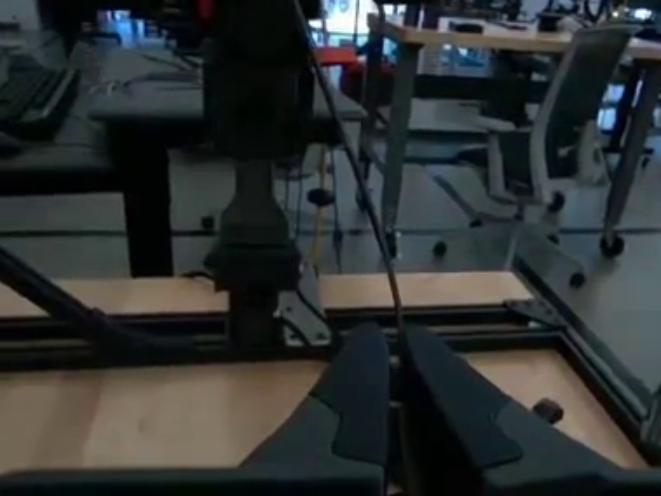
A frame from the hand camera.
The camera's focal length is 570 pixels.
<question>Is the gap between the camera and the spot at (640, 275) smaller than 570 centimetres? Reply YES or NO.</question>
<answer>YES.</answer>
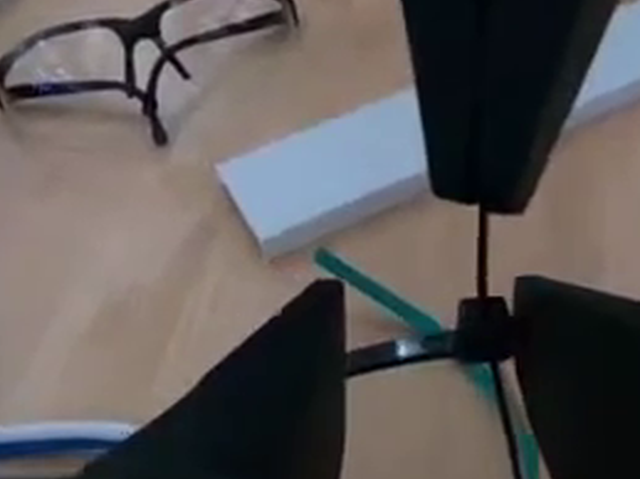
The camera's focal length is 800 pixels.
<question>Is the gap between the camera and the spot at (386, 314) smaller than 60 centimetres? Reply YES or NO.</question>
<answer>YES.</answer>
